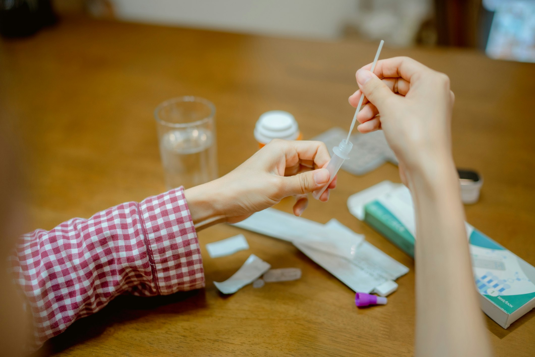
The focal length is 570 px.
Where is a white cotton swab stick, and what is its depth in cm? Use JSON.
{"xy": [363, 94], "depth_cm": 53.6}
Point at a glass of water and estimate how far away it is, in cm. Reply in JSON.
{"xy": [187, 141], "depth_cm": 68.6}
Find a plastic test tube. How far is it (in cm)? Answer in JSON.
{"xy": [335, 164], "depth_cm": 55.8}
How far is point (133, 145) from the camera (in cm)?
78.3
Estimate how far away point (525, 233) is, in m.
0.629
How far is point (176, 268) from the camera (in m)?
0.543
